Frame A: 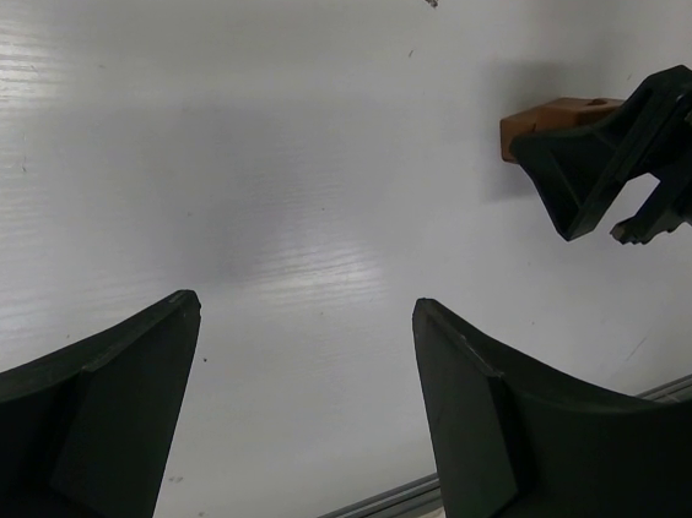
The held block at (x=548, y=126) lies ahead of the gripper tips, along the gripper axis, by 16.9 centimetres.
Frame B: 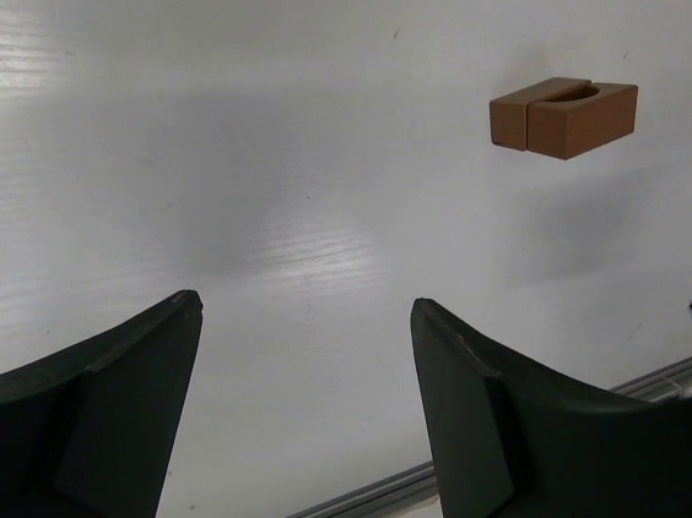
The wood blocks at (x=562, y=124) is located 21.1 centimetres from the end effector's fingertips.
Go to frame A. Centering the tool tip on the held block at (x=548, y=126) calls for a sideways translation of 14.5 centimetres to the right.
